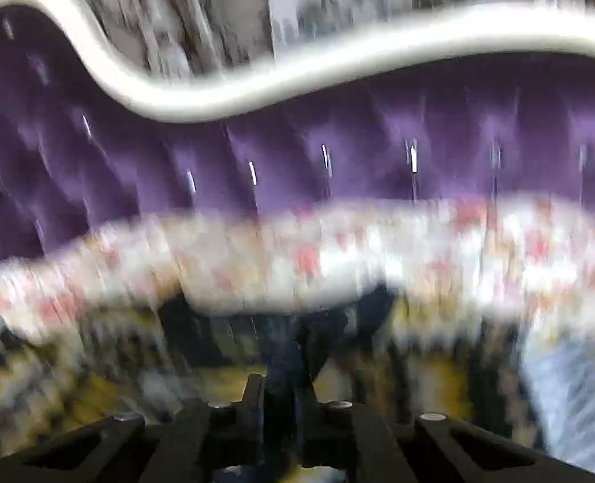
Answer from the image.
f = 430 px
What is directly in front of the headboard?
Pale fabric with a pinkish floral pattern is directly in front of the headboard.
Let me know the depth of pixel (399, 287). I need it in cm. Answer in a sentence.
Pixel (399, 287) appears at a camera distance of 29.6 cm.
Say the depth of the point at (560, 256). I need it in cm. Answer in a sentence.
From the lens, the point at (560, 256) is about 28.6 cm away.
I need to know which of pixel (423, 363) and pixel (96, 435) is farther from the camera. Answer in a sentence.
Of pixel (423, 363) and pixel (96, 435), the more remote from the camera is pixel (423, 363).
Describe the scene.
A blurry view shows a bed with a purple tufted headboard edged by a curved white frame. Pale floral fabric lies in front of it, with dark and yellow patterned fabric nearer the camera. Black gripper parts are visible at the bottom.
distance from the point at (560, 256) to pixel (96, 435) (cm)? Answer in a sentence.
Taking depth into account, the point at (560, 256) and pixel (96, 435) are 32.6 cm apart.
